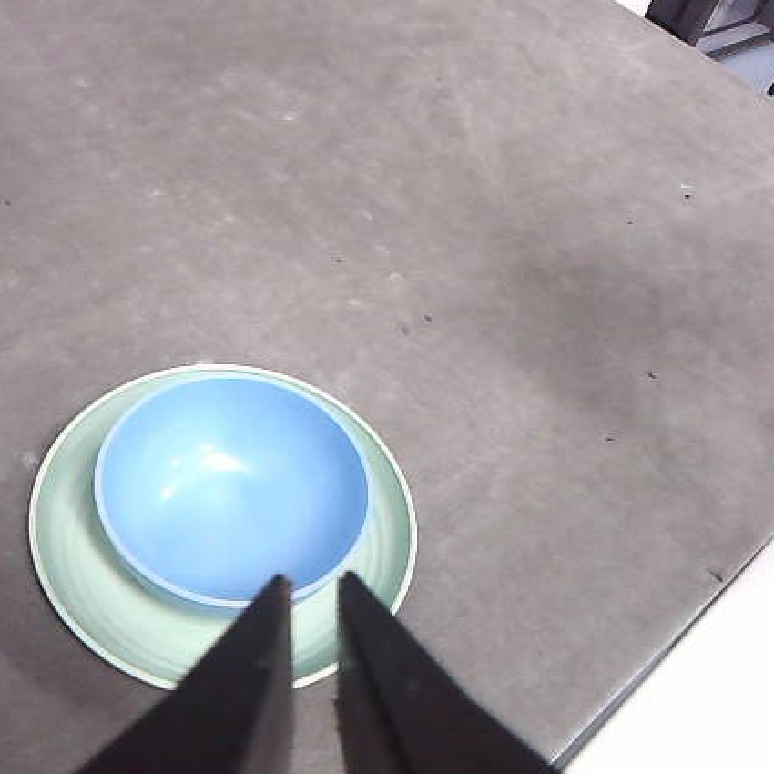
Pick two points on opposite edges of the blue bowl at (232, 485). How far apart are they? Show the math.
Physical size ≈ 14.1 cm
Opposite edges: (99, 511), (365, 470)
Size in the image = √((365 − 99)² + (511 − 470)²) = 269 px
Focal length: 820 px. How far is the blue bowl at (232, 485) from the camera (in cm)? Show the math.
Distance = focal length × physical size ÷ size in the image = 820 × 14.1 ÷ 269 = 43.0 cm
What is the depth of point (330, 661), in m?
0.412
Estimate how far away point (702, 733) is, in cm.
43.1
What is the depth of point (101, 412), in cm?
47.1
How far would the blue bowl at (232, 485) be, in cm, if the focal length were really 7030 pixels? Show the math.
Distance = focal length × physical size ÷ size in the image = 7030 × 14.1 ÷ 269 = 368.5 cm
